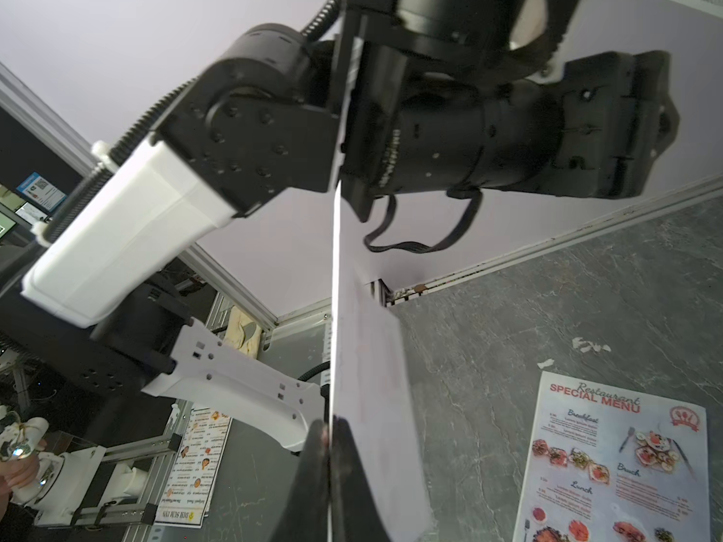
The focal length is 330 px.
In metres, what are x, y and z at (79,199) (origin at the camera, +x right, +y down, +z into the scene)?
(-0.160, -0.038, 0.166)

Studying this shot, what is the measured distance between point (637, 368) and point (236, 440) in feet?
2.082

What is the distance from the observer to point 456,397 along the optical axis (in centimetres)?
48.9

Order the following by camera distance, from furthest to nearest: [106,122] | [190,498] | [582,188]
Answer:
1. [190,498]
2. [106,122]
3. [582,188]

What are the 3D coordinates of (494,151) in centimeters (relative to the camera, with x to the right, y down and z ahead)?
(6.5, -5.6, 16.8)

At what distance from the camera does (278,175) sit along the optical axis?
142 mm

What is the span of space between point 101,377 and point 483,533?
41.6 centimetres

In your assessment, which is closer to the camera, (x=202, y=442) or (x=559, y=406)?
(x=559, y=406)

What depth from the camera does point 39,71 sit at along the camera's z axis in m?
0.421

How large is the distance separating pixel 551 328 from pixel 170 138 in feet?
1.653

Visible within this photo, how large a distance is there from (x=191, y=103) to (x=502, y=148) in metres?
0.147

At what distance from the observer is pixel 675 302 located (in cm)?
43.5

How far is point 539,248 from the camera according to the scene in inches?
22.74

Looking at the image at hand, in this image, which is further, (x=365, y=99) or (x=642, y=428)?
(x=642, y=428)

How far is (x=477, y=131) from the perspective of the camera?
16.0cm

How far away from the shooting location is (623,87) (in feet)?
0.558

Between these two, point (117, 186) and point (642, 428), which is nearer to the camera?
point (117, 186)

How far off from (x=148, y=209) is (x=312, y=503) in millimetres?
142

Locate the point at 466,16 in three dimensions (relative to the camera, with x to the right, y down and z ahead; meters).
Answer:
(0.036, -0.085, 0.117)

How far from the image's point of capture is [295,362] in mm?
682

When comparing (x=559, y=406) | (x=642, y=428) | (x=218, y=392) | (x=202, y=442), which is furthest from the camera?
(x=202, y=442)

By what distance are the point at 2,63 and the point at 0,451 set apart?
61.5cm

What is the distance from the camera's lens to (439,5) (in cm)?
11.3
